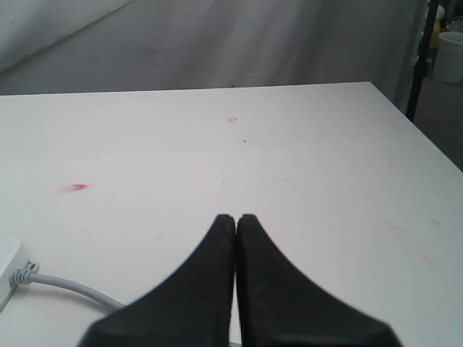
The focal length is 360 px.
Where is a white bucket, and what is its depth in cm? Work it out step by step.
Location: (449, 61)
Opposite edges: (448, 32), (448, 82)
Size in the image = 82 − 32 = 50 px
Actual size ≈ 37.3 cm
Distance = focal length × actual size ÷ size in the image = 360 × 37.3 ÷ 50 = 268.6 cm
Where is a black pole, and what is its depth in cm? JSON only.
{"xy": [420, 66], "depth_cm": 91.8}
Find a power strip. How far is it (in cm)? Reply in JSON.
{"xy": [13, 256], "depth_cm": 30.1}
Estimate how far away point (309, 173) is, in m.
0.447
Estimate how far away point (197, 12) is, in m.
0.877
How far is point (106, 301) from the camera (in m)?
0.290
